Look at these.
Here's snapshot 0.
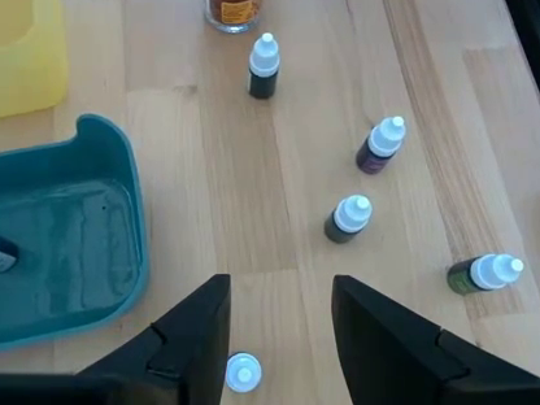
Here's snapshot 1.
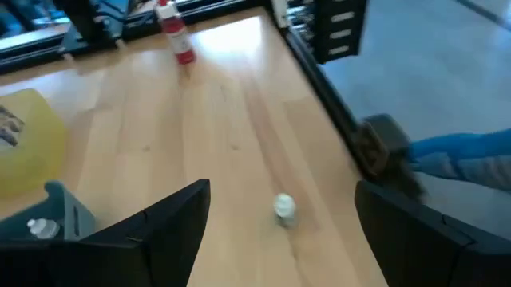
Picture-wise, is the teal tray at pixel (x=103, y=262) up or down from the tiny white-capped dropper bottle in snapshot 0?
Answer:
Up
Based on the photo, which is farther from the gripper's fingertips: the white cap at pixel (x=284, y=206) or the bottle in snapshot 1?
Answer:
The bottle
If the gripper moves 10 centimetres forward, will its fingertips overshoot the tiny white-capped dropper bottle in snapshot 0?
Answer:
Yes
